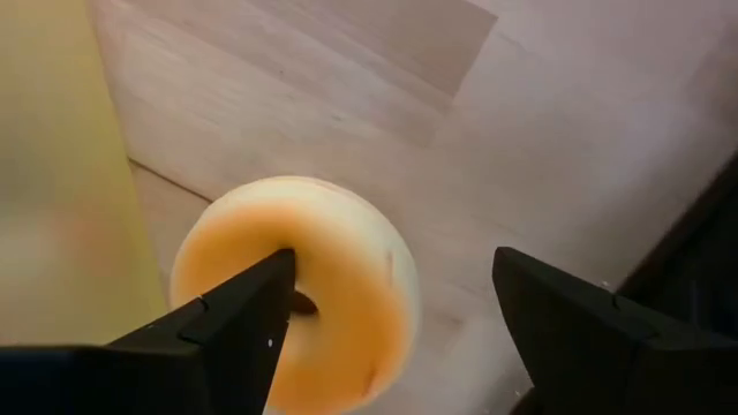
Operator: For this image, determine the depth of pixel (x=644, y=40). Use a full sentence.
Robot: The range from the camera to pixel (x=644, y=40) is 10.3 centimetres.
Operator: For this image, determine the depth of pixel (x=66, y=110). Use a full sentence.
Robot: The range from the camera to pixel (x=66, y=110) is 12.9 centimetres.
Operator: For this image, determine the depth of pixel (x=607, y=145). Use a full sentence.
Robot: The range from the camera to pixel (x=607, y=145) is 11.4 centimetres.
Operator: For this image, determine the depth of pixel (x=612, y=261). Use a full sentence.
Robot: The range from the camera to pixel (x=612, y=261) is 12.5 centimetres.
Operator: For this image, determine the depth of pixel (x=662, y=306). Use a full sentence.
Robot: The range from the camera to pixel (x=662, y=306) is 11.0 centimetres.
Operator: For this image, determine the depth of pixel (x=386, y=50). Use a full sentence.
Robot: The range from the camera to pixel (x=386, y=50) is 11.2 centimetres.
